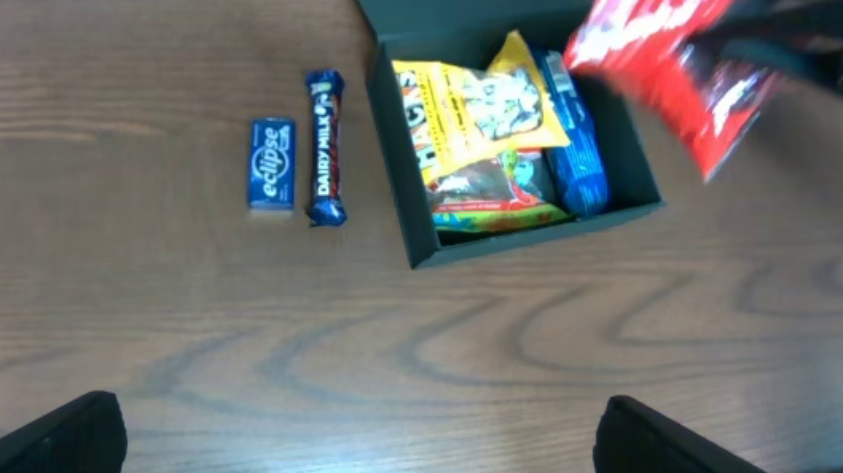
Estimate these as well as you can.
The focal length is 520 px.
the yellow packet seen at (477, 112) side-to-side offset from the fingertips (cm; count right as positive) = 10
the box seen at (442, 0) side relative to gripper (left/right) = right
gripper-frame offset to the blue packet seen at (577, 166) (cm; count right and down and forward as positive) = (20, 7, 37)
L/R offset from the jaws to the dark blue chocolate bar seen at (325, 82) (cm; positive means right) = -3
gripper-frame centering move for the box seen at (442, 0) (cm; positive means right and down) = (8, -6)
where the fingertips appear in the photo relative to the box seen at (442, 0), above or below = below
